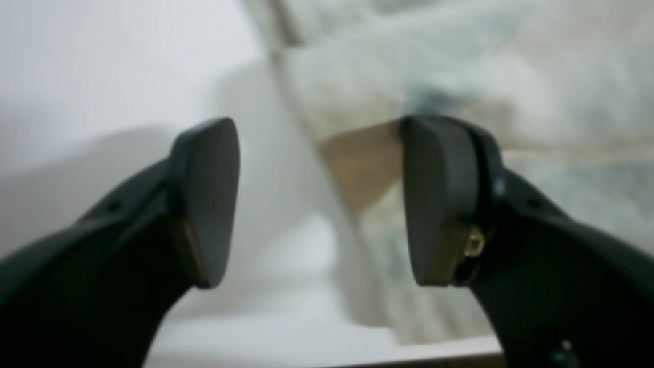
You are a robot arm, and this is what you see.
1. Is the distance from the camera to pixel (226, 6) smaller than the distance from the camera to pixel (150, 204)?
No.
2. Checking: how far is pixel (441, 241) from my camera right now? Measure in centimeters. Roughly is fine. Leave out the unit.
9
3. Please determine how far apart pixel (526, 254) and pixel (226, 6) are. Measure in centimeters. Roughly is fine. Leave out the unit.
14
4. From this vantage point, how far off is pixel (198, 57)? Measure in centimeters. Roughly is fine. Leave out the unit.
16
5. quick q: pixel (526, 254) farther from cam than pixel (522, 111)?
No.
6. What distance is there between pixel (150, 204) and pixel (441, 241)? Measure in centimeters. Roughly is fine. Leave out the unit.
6
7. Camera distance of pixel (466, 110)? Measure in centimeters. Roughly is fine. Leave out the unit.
14
